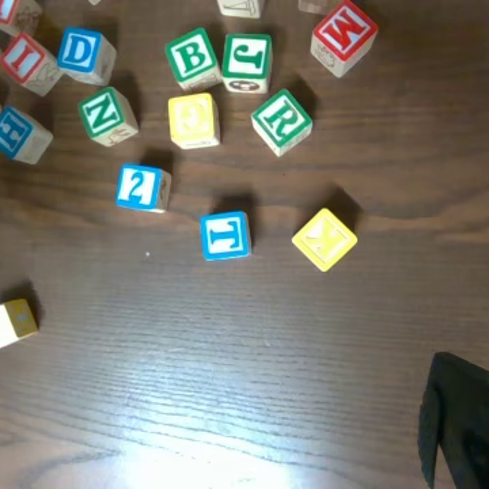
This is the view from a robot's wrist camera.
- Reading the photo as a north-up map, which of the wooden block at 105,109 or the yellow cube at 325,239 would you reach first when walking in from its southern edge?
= the yellow cube
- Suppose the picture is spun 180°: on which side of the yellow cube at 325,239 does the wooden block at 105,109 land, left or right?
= right
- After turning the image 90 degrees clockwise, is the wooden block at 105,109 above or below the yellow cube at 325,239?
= above
